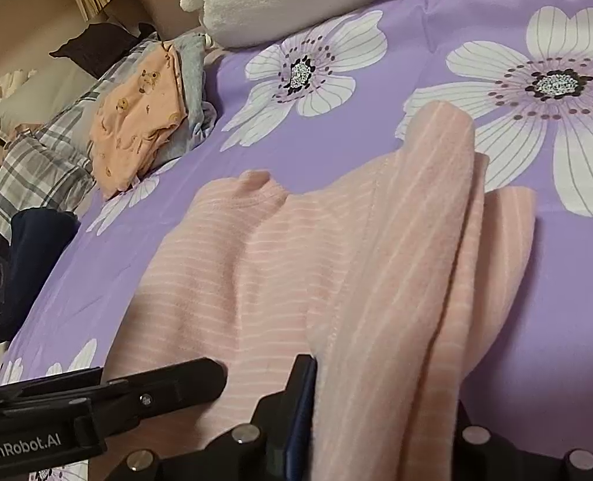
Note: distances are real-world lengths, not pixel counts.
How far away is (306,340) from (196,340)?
56 millimetres

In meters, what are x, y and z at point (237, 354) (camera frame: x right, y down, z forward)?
(-0.027, 0.049, 0.151)

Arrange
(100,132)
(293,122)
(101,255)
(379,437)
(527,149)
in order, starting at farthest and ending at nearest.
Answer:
1. (100,132)
2. (101,255)
3. (293,122)
4. (527,149)
5. (379,437)

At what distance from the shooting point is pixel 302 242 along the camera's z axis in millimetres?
171

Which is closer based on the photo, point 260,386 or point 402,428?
point 402,428

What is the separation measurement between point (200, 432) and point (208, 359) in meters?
0.03

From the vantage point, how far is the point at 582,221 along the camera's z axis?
11.9cm

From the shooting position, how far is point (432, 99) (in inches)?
9.72

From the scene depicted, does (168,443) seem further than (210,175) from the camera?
No

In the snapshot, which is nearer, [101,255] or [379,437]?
[379,437]

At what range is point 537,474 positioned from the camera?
5.4cm

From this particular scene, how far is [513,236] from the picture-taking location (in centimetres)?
11.2

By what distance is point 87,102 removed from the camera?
95.4 centimetres

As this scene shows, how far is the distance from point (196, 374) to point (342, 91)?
30.1 centimetres

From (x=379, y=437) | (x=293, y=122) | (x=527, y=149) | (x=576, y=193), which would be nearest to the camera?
(x=379, y=437)

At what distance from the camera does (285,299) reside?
15.2cm

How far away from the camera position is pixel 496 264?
10.6cm

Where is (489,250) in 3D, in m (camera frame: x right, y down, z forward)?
(0.065, 0.002, 0.108)

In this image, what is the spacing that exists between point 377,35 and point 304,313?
1.070 feet

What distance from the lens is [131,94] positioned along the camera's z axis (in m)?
0.53

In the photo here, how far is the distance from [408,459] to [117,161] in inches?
24.68

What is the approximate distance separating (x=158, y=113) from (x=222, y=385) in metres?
0.47

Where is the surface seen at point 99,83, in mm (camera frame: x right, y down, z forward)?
(-713, -558, 1041)
